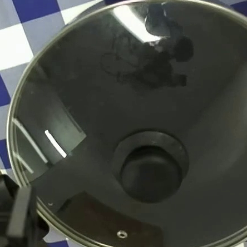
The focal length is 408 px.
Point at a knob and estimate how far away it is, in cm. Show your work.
Position in the image: (151, 175)
Opposite edges: (128, 158), (172, 194)
Apparent span = √((172 − 128)² + (194 − 158)²) = 57 px
True span ≈ 4.4 cm
Depth = focal length × true span ÷ apparent span = 408 × 4.4 ÷ 57 = 31.5 cm
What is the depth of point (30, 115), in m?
0.365
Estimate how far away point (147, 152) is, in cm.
30.6
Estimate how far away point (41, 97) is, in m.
0.354
